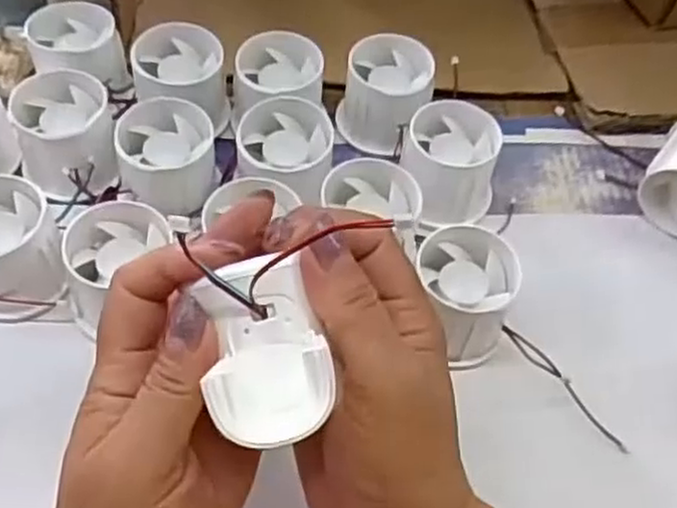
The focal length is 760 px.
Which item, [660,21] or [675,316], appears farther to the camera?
[660,21]

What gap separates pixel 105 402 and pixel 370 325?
0.093m

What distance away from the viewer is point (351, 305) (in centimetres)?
24.7

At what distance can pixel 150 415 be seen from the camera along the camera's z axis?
0.241 metres

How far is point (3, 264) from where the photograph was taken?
1.171 ft

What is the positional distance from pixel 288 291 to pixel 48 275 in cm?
17.5

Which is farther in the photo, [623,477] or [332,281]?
[623,477]

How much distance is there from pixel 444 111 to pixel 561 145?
0.307ft

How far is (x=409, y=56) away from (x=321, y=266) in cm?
24.6

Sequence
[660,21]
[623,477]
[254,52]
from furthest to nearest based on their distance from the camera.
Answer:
1. [660,21]
2. [254,52]
3. [623,477]

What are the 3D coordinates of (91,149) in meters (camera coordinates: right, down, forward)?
(-0.132, -0.056, 0.407)

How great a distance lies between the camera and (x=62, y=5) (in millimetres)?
453

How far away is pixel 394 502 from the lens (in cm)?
25.1

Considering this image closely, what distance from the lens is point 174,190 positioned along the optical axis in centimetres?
39.1

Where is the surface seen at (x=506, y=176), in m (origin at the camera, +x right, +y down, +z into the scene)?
(0.102, -0.047, 0.459)

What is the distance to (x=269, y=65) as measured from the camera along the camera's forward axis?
1.477 feet

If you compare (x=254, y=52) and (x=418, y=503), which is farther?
(x=254, y=52)

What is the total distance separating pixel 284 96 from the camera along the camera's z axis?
1.360 feet

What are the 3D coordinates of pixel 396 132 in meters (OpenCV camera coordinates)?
(0.034, -0.071, 0.446)

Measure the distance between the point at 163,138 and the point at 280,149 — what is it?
2.47 inches

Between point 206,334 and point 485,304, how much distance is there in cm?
16.1

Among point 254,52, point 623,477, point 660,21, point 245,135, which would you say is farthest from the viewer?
point 660,21

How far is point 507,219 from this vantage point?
441mm
